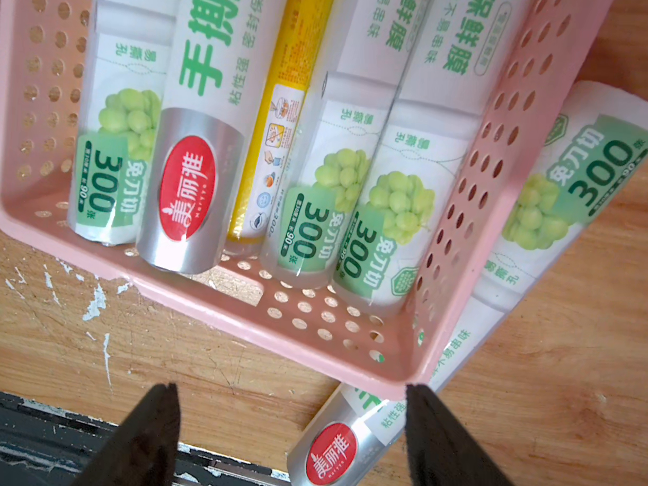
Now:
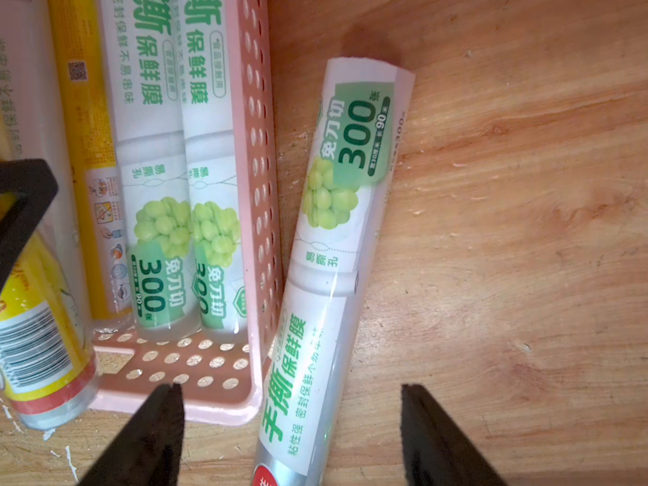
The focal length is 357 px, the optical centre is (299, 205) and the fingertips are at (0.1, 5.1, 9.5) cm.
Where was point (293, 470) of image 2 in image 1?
[375, 437]
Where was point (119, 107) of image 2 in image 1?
[356, 35]
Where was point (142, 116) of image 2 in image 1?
[377, 56]
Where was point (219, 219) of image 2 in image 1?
[416, 196]
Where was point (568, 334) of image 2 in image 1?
[645, 400]
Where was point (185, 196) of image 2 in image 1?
[372, 154]
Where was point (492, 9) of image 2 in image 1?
out of view
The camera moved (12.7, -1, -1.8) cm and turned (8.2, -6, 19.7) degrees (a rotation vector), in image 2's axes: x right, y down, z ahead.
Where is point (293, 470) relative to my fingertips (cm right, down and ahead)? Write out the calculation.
Same point in image 1: (375, 437)
Lens distortion: small
Corrected for the turn = (375, 437) rotated by (-8.2, 6, -19.7) degrees = (521, 475)
Disparity in x = 521 - 293 = 228 px
Pixels from centre = 521 - 299 = 222 px
Depth = (focal length × move right - pixels from centre × move ahead) / disparity = (357 × 12.7 - 222 × (-1.8)) / 228 = (4533.9 - (-399.6)) / 228 = 4933.5 / 228 = 21.6 cm
Right of the camera ≈ -0.3 cm
Down from the camera ≈ 15.0 cm
Offset = (right, down, depth) - fingertips = (-0.3, 15.0, 21.6) - (0.1, 5.1, 9.5) = (-0.4, 9.9, 12.1) cm
Between the fingers? no
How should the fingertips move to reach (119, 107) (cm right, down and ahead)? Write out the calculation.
Same point in image 1: (356, 35)
Lens distortion: small
Corrected for the turn = (356, 35) rotated by (-8.2, 6, -19.7) degrees = (340, 77)
Disparity in x = 340 - 119 = 221 px
Pixels from centre = 340 - 299 = 41 px
Depth = (focal length × move right - pixels from centre × move ahead) / disparity = (357 × 12.7 - 41 × (-1.8)) / 221 = (4533.9 - (-73.8)) / 221 = 4607.7 / 221 = 20.8 cm
Right of the camera ≈ -10.5 cm
Down from the camera ≈ -5.3 cm
Offset = (right, down, depth) - fingertips = (-10.5, -5.3, 20.8) - (0.1, 5.1, 9.5) = (-10.6, -10.4, 11.3) cm
Between the fingers? no
